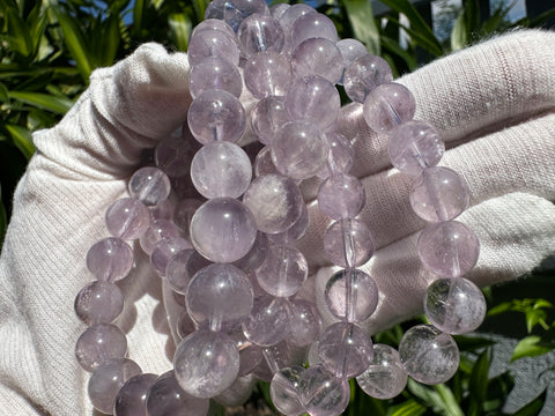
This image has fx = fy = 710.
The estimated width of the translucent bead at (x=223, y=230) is 1.4 centimeters.
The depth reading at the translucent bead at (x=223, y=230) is 15.1 centimeters.
